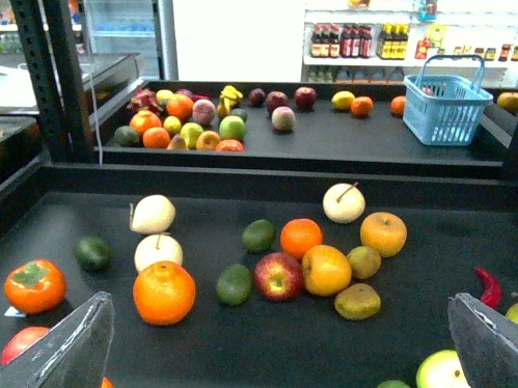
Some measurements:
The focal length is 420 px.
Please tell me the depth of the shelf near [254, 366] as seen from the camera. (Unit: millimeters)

The camera is 594mm from the shelf near [254, 366].

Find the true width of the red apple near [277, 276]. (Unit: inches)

Probably around 3in.

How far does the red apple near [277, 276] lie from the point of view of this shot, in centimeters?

Its depth is about 69cm.

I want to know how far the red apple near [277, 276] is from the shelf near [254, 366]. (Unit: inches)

My estimate is 6in.

